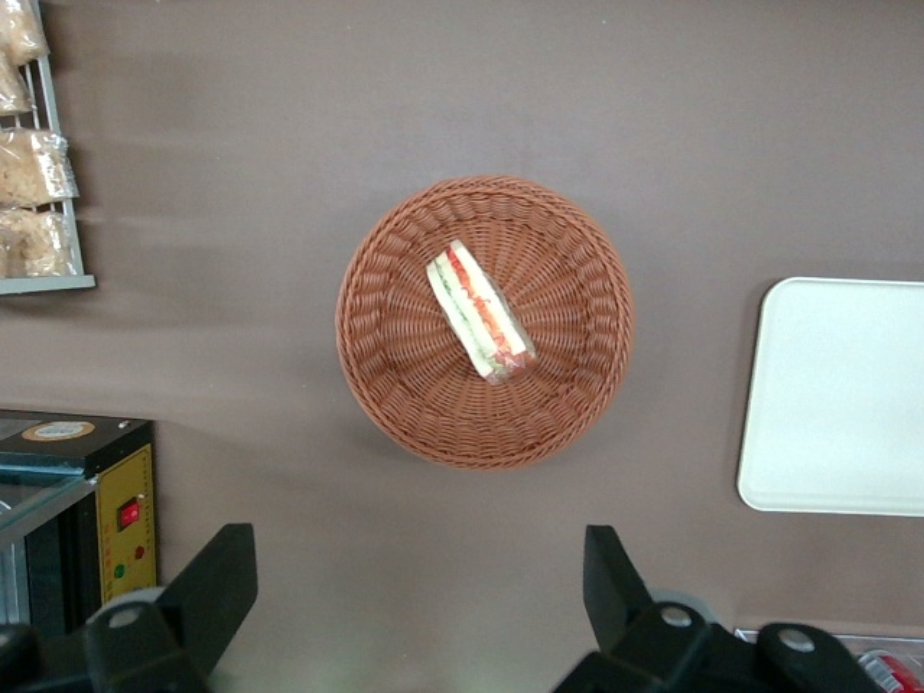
Question: Where would the red button be in the camera's coordinate system (x right, y down, z forward)? Give x, y, z in inches.
Answer: -13.9, 6.6, 23.0

Question: quick one: x, y, z of the sandwich from the camera in inches? axes x right, y down, z forward.
Answer: 0.6, -1.5, 19.8

